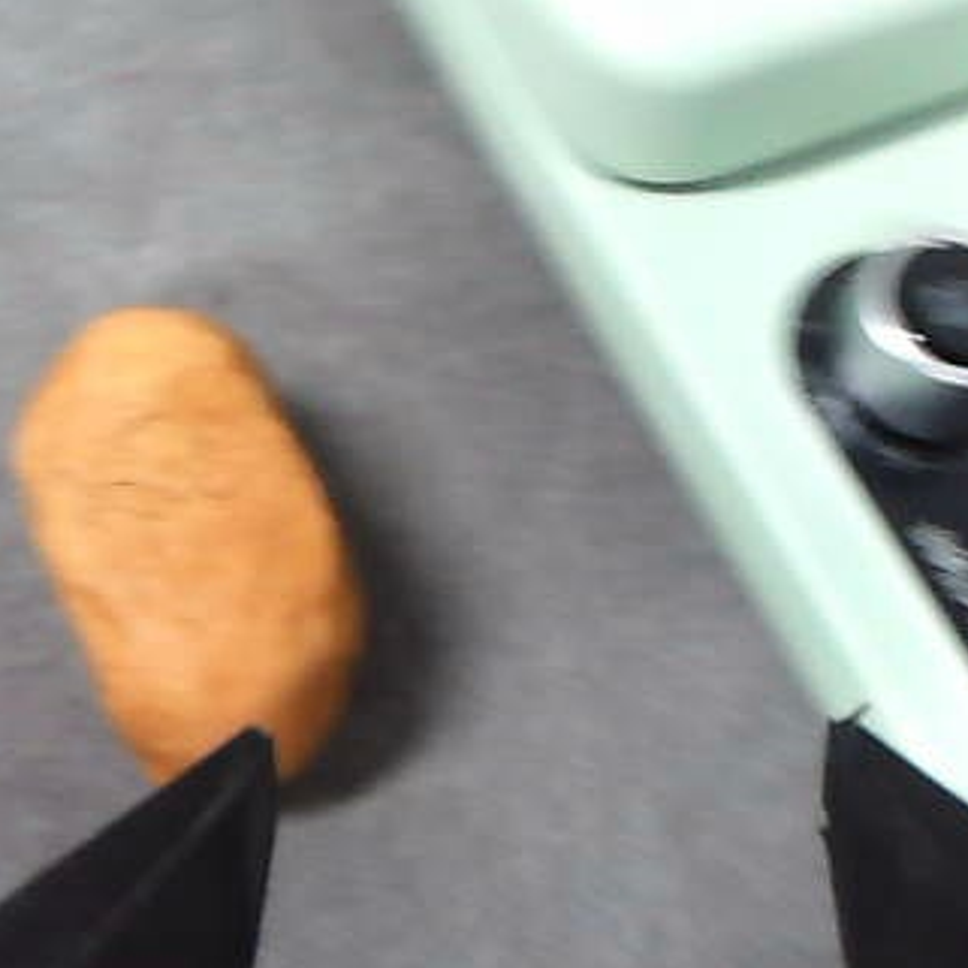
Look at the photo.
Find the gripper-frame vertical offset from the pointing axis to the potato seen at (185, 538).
Down: 28 millimeters
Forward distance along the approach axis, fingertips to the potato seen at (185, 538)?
Approx. 109 millimeters
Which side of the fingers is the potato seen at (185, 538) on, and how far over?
Left: 63 millimeters
